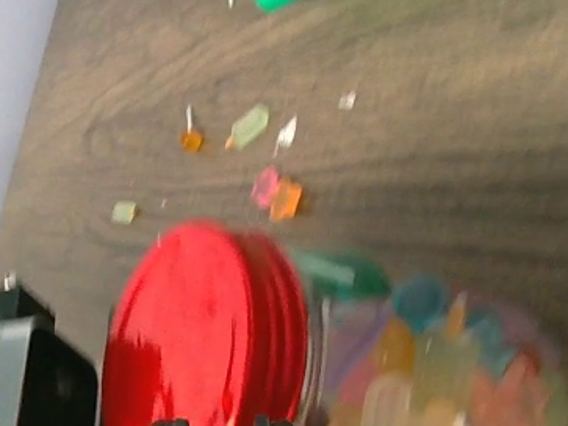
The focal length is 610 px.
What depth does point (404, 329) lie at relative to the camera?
145 mm

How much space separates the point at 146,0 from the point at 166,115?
14.9 cm

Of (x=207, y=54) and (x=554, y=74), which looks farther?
(x=207, y=54)

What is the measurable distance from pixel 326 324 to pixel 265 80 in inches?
10.35

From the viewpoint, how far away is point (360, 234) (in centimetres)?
28.2

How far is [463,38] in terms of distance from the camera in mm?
270

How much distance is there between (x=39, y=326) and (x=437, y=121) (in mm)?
183

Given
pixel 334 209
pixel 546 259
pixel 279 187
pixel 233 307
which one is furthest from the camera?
pixel 279 187

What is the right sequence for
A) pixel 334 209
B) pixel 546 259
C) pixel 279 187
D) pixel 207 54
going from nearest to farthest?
pixel 546 259 → pixel 334 209 → pixel 279 187 → pixel 207 54

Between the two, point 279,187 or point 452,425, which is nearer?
point 452,425

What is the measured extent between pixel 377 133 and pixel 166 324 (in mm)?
180

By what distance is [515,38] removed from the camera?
0.252 m

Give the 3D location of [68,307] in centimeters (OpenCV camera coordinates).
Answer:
(-18.1, 7.9, 49.3)

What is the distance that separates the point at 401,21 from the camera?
11.81 inches

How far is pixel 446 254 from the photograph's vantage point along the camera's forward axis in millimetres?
248

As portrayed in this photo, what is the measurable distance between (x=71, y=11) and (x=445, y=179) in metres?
0.581

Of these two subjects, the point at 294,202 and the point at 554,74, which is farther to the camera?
the point at 294,202

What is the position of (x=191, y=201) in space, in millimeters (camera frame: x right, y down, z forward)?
(-60, -7, 394)

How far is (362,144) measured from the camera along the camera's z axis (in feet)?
0.974

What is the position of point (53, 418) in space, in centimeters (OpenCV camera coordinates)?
(-6.2, 5.6, 15.7)

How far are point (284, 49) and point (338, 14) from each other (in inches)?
1.68

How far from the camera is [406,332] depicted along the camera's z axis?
0.476 feet

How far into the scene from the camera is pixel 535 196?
22.8 centimetres
